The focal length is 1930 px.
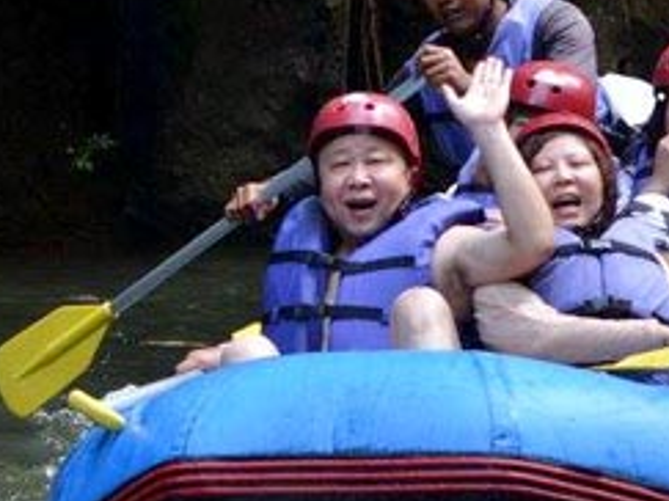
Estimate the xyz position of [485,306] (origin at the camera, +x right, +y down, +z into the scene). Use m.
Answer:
(0.34, 0.13, 4.36)

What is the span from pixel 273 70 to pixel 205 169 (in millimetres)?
610

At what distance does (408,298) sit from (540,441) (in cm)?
90

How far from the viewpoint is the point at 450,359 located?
354 centimetres

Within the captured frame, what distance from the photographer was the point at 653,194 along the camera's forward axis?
16.9 ft

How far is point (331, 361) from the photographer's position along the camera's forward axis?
3.55m

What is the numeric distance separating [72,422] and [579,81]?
6.94 feet

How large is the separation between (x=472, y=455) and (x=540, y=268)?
3.76ft

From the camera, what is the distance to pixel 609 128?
5.61m

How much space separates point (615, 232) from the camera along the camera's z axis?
4.61 m

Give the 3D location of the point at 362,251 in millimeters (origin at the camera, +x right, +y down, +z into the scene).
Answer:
(61, 3, 4441)

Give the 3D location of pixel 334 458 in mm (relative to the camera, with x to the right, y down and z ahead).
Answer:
(-1, 359, 3355)

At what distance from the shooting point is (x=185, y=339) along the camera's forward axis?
24.2 feet

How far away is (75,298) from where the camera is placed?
8.24 m

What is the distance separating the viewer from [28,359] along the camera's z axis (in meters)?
4.50

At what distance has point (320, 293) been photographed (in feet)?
14.6
